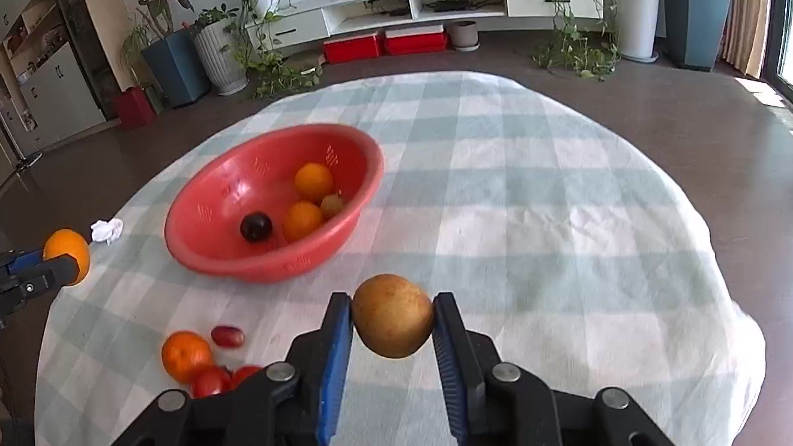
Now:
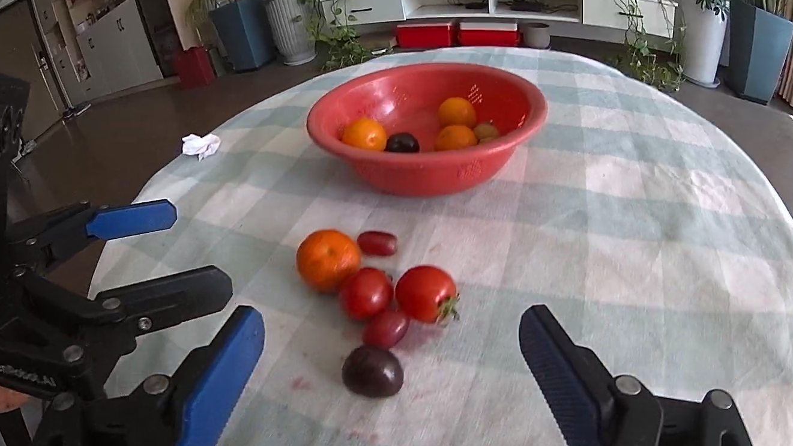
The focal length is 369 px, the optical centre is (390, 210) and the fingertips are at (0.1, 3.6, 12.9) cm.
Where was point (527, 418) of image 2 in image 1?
out of view
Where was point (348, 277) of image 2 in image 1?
[196, 373]
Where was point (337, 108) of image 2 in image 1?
[188, 205]
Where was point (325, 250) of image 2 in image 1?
[177, 352]
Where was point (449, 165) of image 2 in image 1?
[275, 265]
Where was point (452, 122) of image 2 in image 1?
[302, 196]
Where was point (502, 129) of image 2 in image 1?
[345, 199]
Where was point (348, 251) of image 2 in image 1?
[196, 350]
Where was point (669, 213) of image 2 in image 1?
[531, 270]
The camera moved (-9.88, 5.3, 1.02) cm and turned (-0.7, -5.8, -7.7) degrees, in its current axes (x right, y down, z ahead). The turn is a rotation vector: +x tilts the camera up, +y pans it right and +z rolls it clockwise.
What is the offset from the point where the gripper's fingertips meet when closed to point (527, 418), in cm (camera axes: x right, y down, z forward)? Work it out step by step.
In image 1: out of view, so can't triangulate
Depth by eye ≈ 14.8 cm
Right of the camera ≈ 6.6 cm
Down from the camera ≈ 10.0 cm
From the fingertips = (right, down, depth) − fingertips = (6.6, 10.0, 14.8) − (0.1, 3.6, 12.9) = (6.5, 6.4, 1.9) cm
Between the fingers? no
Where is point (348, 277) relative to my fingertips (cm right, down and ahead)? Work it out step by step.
In image 1: (196, 373)
Lens distortion: too large to triangulate
Depth by eye ≈ 20.9 cm
Right of the camera = (x − centre x) × depth / focal length = (348 − 390) × 20.9 / 369 = -2.4 cm
Down from the camera = (y − centre y) × depth / focal length = (277 − 210) × 20.9 / 369 = 3.8 cm
From the fingertips = (right, down, depth) − fingertips = (-2.4, 3.8, 20.9) − (0.1, 3.6, 12.9) = (-2.5, 0.2, 8.0) cm
Between the fingers? no
